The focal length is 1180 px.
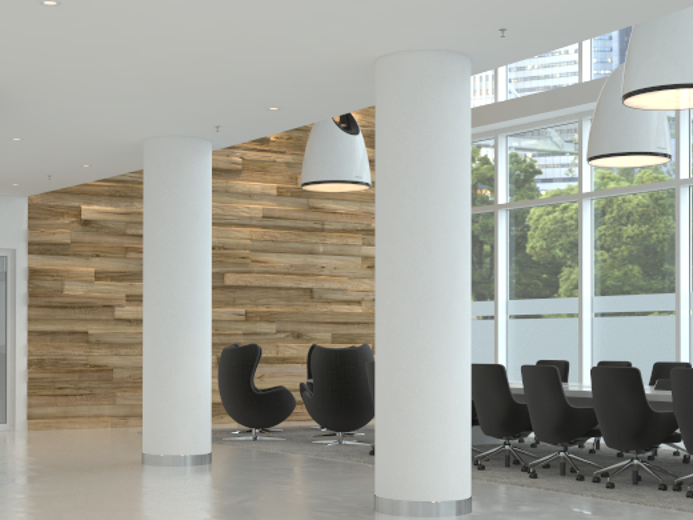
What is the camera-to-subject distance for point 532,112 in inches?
649

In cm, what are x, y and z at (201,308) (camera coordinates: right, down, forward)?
(-137, 46, 1113)

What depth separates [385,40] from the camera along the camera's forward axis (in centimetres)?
775

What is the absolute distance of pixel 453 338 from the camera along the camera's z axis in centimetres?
790

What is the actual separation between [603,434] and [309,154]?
20.4 feet

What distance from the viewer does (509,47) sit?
7.95 m

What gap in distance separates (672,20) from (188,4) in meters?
4.19

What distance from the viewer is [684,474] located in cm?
1038

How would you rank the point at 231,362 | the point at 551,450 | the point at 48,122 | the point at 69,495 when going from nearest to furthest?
the point at 69,495, the point at 48,122, the point at 551,450, the point at 231,362

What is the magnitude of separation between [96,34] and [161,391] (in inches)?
171

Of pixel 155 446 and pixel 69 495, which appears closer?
pixel 69 495

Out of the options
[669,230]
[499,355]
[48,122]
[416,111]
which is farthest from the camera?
[499,355]

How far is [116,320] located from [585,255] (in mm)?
6449

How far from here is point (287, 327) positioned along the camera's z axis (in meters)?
17.6

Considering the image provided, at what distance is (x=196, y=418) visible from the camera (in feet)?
36.1

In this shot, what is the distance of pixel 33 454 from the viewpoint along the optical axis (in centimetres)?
1206

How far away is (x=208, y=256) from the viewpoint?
11267 millimetres

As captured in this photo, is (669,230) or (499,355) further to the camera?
(499,355)

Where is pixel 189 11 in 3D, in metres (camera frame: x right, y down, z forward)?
(-0.93, -1.46, 7.03)

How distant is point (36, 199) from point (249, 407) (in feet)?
14.5

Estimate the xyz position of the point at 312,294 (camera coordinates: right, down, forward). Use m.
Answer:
(-0.52, 0.52, 17.81)

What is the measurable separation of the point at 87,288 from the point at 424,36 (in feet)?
30.7

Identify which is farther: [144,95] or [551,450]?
[551,450]
